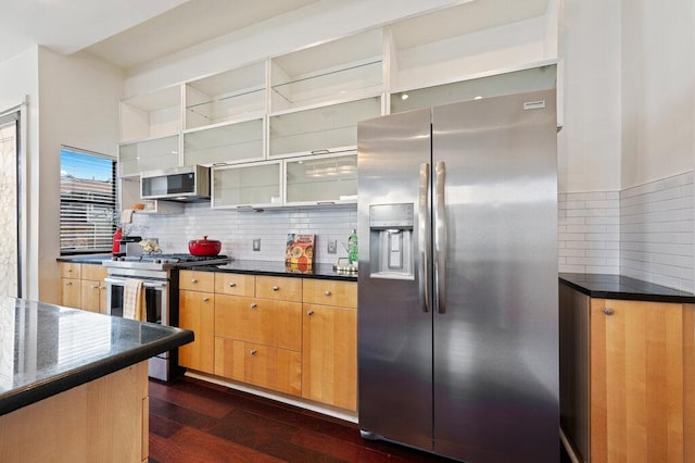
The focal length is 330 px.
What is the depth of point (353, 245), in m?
2.529
